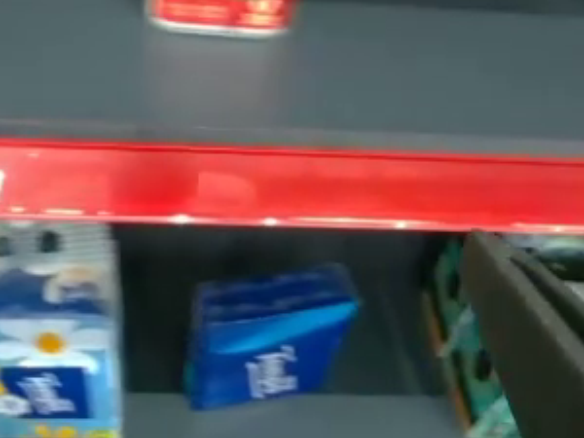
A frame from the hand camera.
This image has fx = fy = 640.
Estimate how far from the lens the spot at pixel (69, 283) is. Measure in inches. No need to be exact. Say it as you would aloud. nineteen inches
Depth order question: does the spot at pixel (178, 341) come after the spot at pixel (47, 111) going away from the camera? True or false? true
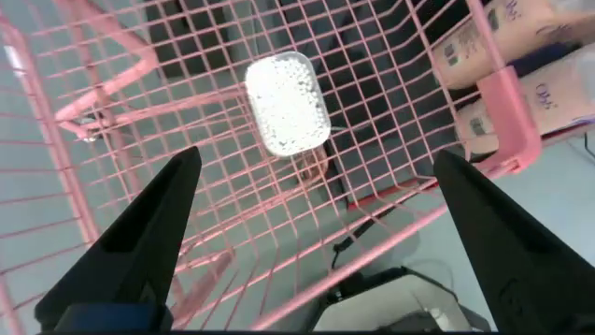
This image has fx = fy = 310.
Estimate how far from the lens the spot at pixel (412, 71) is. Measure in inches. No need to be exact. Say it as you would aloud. nineteen inches
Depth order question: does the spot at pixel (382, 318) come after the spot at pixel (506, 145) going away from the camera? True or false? true
